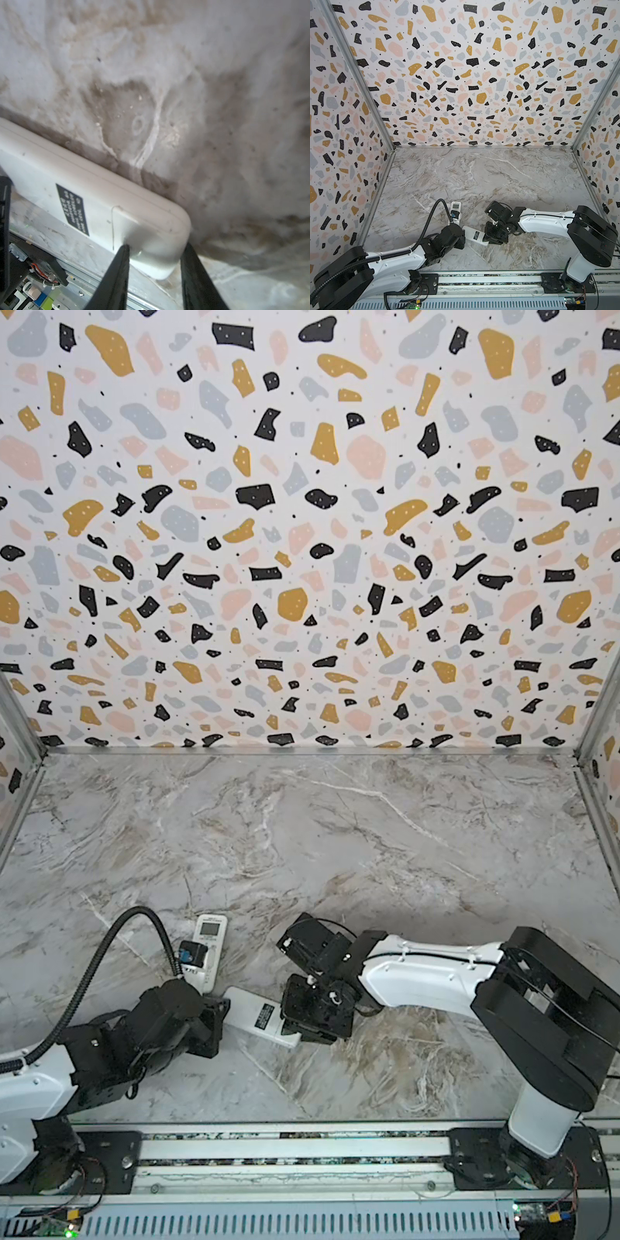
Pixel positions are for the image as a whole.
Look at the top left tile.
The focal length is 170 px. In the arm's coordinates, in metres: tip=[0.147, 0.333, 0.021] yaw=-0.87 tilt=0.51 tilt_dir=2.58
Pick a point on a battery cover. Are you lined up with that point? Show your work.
Battery cover: pixel (149, 223)
Where the gripper would land: (152, 253)
Offset right in the image: about 0.000 m
Offset up in the image: about 0.030 m
Image right, in the arm's axes = (cos(yaw), sin(yaw)) = (cos(-0.87), sin(-0.87)) = (0.645, -0.764)
Image up, in the arm's axes = (-sin(yaw), cos(yaw)) = (0.764, 0.645)
Move = offset right * image right + offset up * image up = 0.000 * (0.645, -0.764) + 0.030 * (0.764, 0.645) = (0.023, 0.019) m
Goal = tip + move = (0.147, 0.333) + (0.023, 0.019) = (0.170, 0.352) m
Length of the move = sqrt(0.023^2 + 0.019^2) = 0.030 m
Lined up (within 0.02 m)? 0.030 >= 0.02, so no
